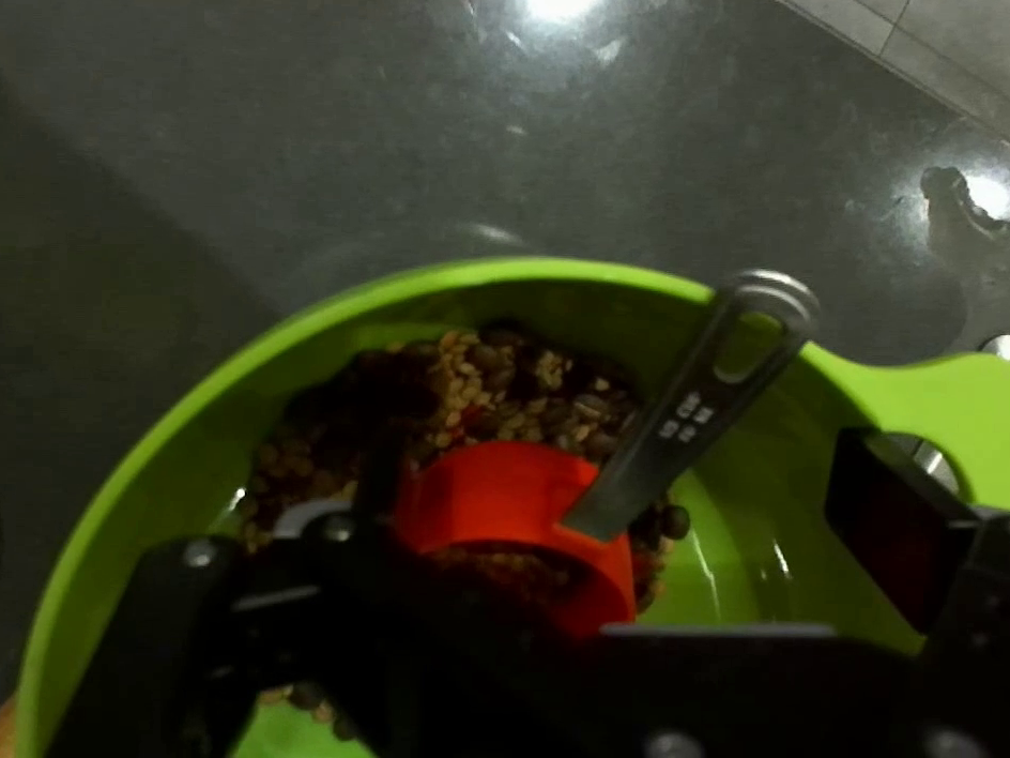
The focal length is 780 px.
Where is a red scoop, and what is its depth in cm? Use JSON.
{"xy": [494, 494], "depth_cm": 19.2}
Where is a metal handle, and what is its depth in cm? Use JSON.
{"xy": [708, 395], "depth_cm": 14.9}
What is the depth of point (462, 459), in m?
0.203
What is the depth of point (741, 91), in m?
0.226
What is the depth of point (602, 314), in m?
0.182
